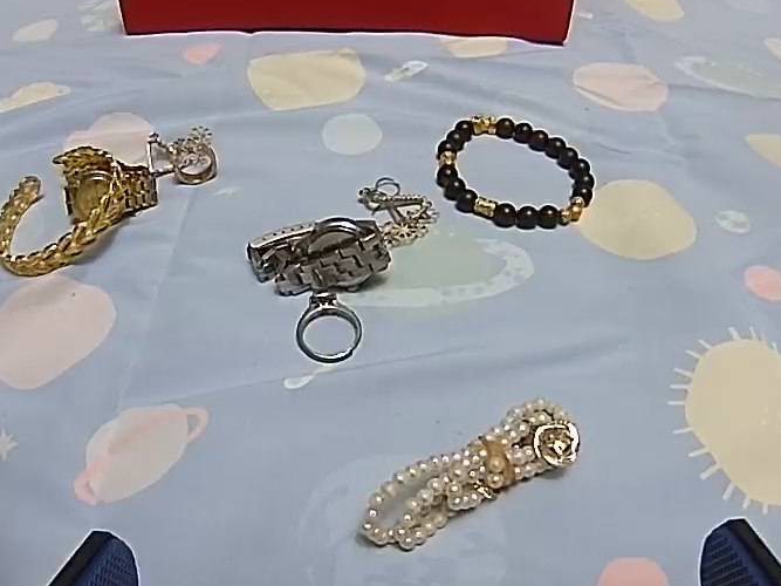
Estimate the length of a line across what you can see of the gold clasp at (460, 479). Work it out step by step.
Actual span ~ 6.5 cm
Endpoints: (359, 533), (573, 421)
Span in pixels = sqrt((573 - 359)**2 + (533 - 421)**2) = 242 px
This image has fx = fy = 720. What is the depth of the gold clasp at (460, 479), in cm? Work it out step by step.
Distance = focal length * actual span / span in pixels = 720 * 6.5 / 242 = 19.3 cm
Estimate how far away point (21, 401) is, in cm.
19.9
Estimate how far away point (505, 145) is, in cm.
28.6
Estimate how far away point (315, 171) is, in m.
0.273
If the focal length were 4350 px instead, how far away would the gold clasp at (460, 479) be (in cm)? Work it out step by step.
Distance = focal length * actual span / span in pixels = 4350 * 6.5 / 242 = 116.8 cm
